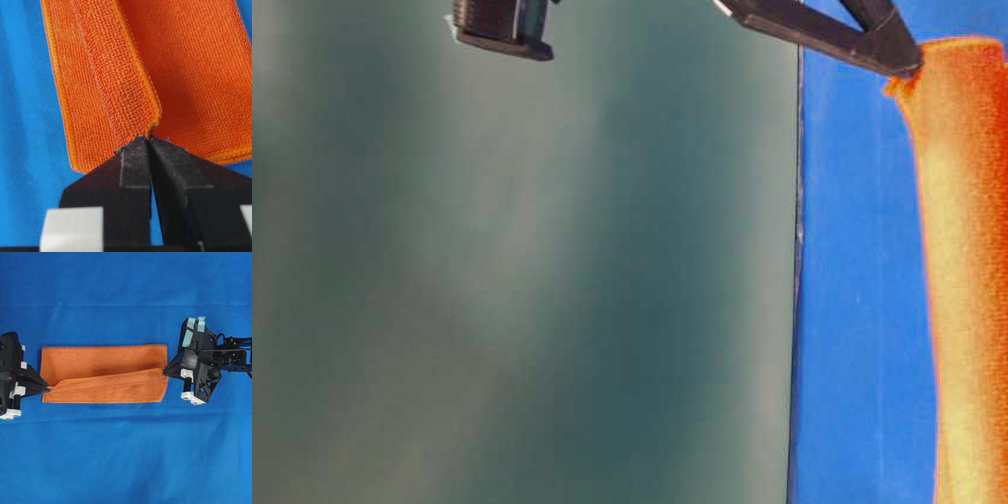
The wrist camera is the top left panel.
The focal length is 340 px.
Please report how much more distance separates the camera from the surface at column 9, row 74 than from the surface at column 191, row 96. I need it in centimeters. No need to be exact. Use a full sentence.
From the camera, the surface at column 9, row 74 is more distant than the surface at column 191, row 96 by 4 cm.
Estimate depth: the surface at column 21, row 228. I need it in centimeters. No need to be exact. Use a full sentence.
The distance from the camera to the surface at column 21, row 228 is 23 cm.
Is the camera more than 10 cm away from the towel located at column 205, row 79? Write 1 for yes and 0 for no.
1
